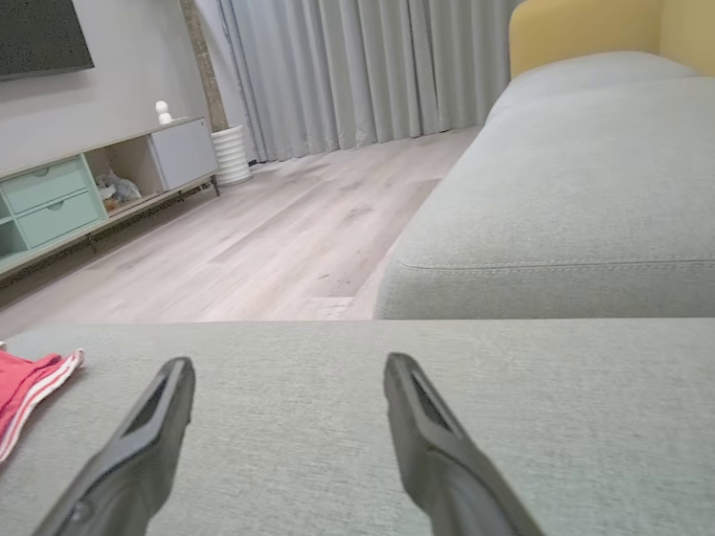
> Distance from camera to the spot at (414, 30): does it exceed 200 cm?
yep
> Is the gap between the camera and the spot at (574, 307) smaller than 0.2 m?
nope
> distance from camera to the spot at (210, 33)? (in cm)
The spot at (210, 33) sits about 345.8 cm away.
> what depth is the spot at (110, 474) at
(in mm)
The depth is 67 mm.
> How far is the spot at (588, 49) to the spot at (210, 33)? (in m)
approx 2.411 m
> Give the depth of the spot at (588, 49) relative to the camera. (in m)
2.442 m, roughly.
